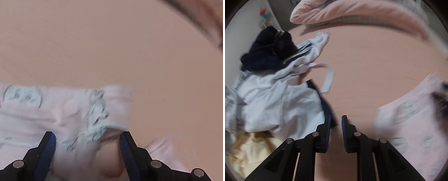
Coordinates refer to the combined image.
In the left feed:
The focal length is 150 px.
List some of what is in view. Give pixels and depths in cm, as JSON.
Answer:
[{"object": "pink bed sheet", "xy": [89, 35], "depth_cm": 19.1}]

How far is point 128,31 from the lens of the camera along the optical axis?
0.223m

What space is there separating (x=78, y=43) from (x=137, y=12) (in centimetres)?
16.0

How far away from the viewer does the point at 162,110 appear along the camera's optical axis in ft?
0.559

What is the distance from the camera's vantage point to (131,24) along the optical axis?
0.237m

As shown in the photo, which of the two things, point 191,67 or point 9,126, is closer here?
point 9,126

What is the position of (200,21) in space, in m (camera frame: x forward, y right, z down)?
(0.362, 0.270, -0.200)

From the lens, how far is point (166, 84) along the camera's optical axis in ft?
0.636

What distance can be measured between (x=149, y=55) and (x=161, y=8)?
8.30 inches

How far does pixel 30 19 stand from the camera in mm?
174

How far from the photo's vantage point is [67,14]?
0.656 ft

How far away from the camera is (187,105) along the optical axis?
19.0 cm

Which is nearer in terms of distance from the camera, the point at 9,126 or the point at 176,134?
the point at 9,126

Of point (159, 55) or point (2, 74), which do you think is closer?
point (2, 74)

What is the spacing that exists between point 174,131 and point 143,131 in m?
0.043

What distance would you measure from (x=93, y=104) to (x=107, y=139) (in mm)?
31

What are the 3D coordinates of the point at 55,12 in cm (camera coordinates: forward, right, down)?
(19.6, -7.9, -11.7)

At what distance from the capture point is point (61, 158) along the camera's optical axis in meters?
0.101
